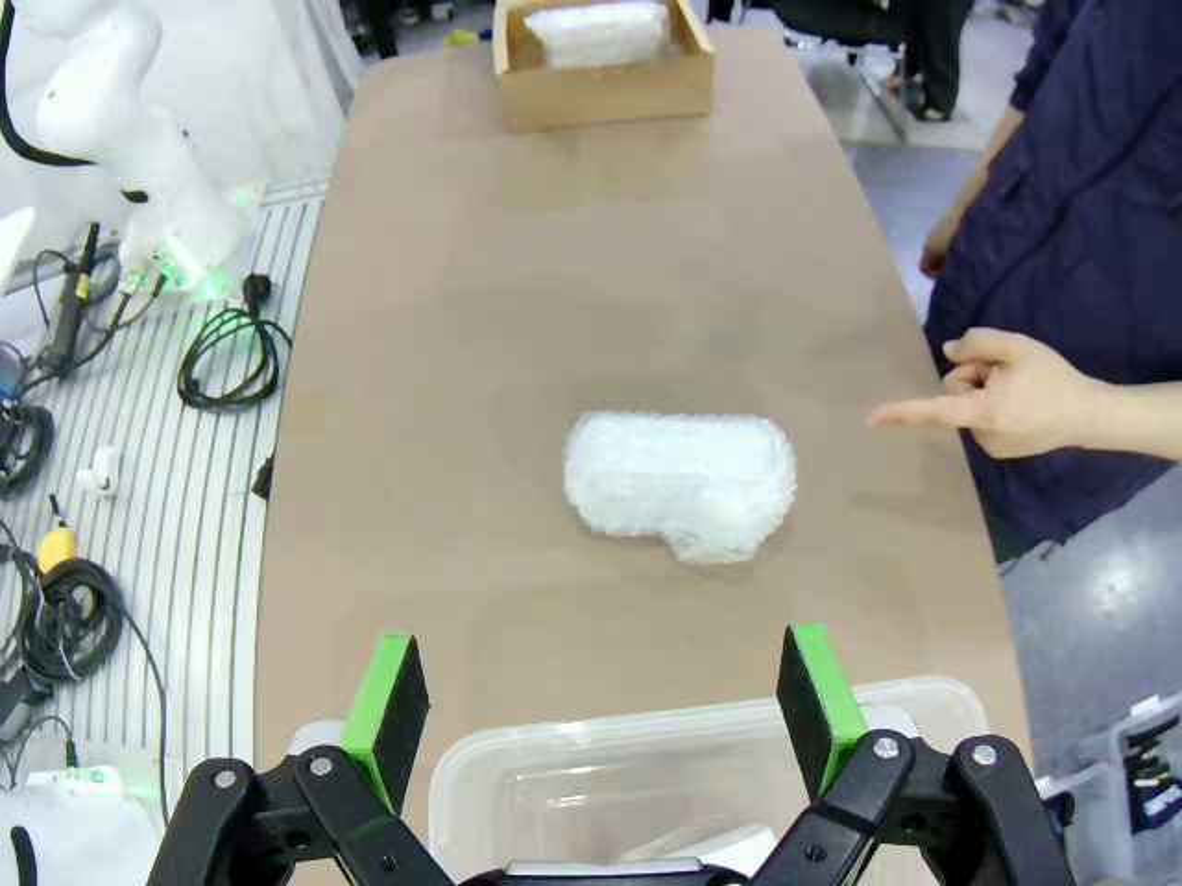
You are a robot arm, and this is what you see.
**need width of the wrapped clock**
About 10.6 centimetres across.

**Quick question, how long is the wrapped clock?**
Estimated 15.6 centimetres.

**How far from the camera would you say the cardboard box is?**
The cardboard box sits about 67.1 centimetres away.

